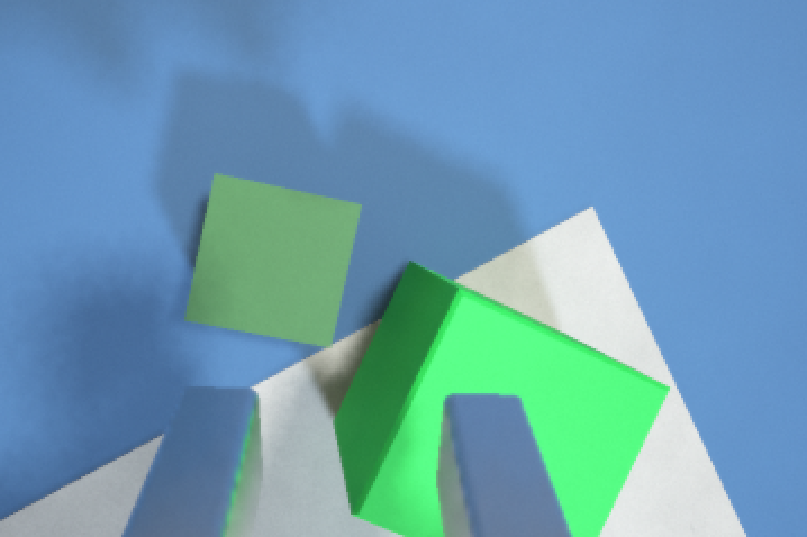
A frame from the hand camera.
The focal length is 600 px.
**Find the left/right offset of the block at pixel x=484, y=353 relative to the tips of the gripper.**
1.0 in to the right.

**To line the hand up with the cube at pixel x=273, y=261, how far left or right, and how far up or down?**
0.7 in to the left and 0.1 in up.

**Distance the end effector must still advance to come level with the block at pixel x=484, y=353?**
1.3 in.

**Is pixel x=446, y=333 left or right of the gripper, and by how much?**
0.7 in to the right.

**Robot self-check: advance 3 in in gripper direction; still short of the cube at pixel x=273, y=261? Answer yes or no.**
No.

